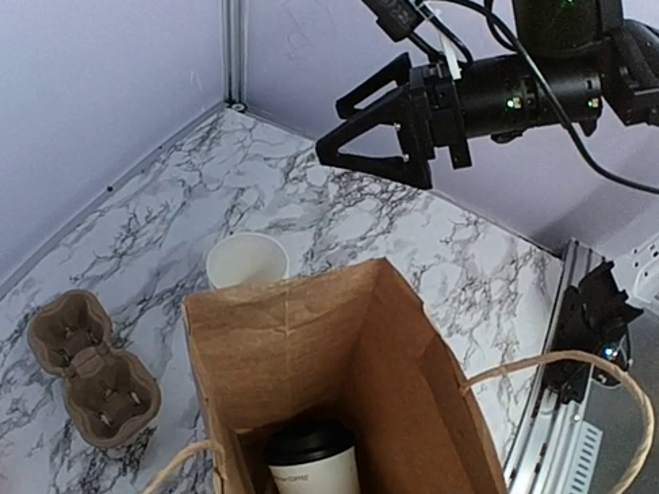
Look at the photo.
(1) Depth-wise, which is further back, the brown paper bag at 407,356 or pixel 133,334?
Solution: Pixel 133,334
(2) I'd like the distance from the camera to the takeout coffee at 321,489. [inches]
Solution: 14 inches
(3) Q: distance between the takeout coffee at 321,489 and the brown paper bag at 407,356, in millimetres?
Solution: 165 millimetres
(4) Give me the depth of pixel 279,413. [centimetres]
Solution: 39 centimetres
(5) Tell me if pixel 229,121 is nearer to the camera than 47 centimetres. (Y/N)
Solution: N
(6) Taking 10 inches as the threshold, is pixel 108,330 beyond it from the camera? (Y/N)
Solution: Y
